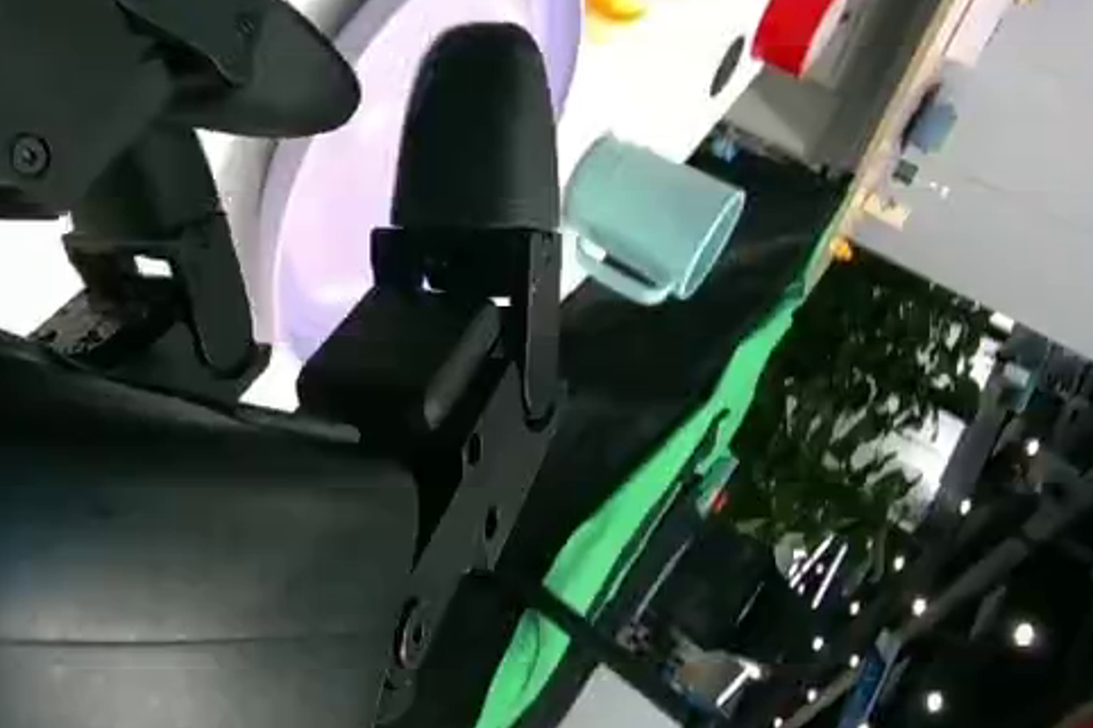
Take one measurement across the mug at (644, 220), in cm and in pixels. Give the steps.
Actual size ≈ 8.9 cm
Edge pixels: (612, 289), (672, 161)
Apparent size = √((672 − 612)² + (289 − 161)²) = 141 px
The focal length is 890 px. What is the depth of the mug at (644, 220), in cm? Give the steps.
Depth = focal length × actual size ÷ apparent size = 890 × 8.9 ÷ 141 = 56.2 cm
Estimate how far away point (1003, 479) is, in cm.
477.8
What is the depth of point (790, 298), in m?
1.146
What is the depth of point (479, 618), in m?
0.870
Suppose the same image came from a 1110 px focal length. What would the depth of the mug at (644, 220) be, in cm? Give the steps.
Depth = focal length × actual size ÷ apparent size = 1110 × 8.9 ÷ 141 = 70.1 cm
